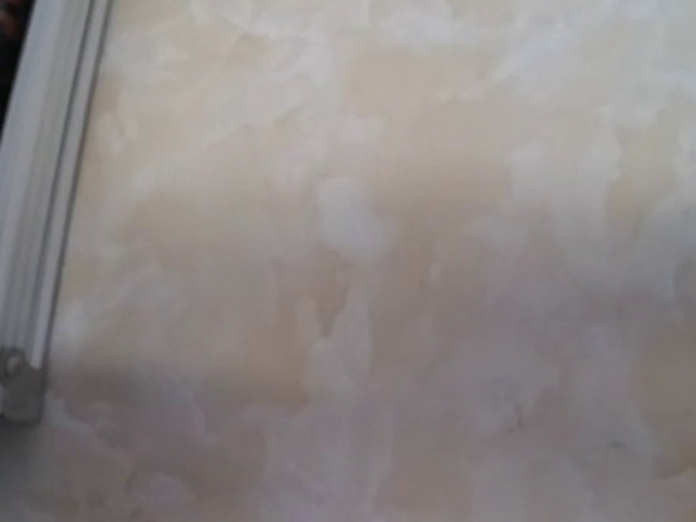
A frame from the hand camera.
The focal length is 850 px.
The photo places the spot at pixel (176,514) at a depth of 20.3 cm.
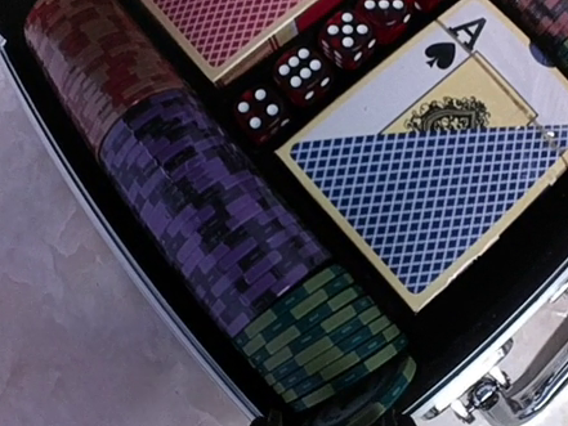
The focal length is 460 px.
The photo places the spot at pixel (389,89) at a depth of 13.4 cm.
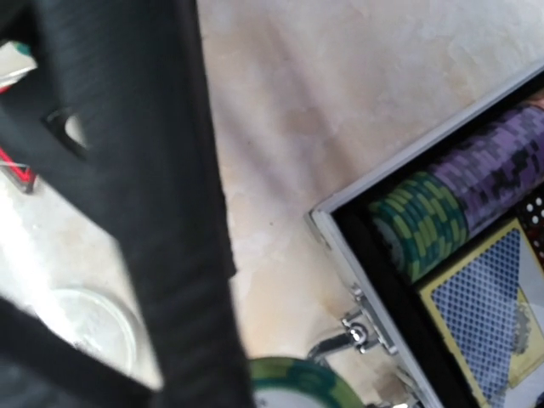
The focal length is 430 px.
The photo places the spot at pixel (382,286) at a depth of 17.6 cm.
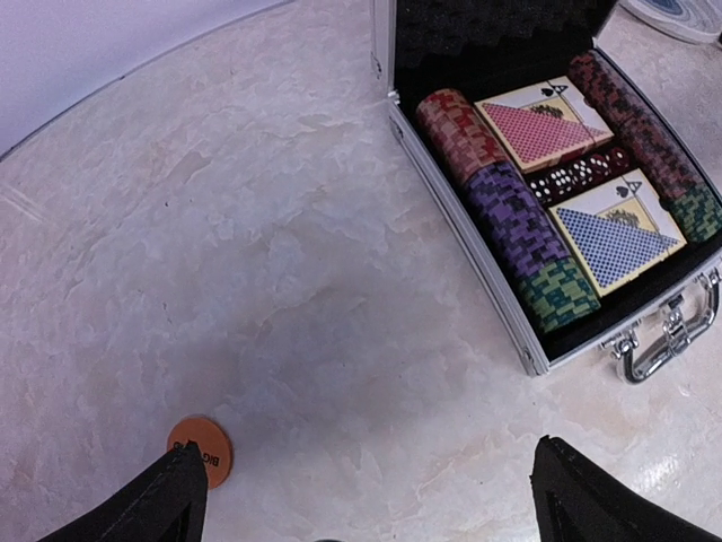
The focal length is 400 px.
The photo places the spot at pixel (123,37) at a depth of 35.0 cm.
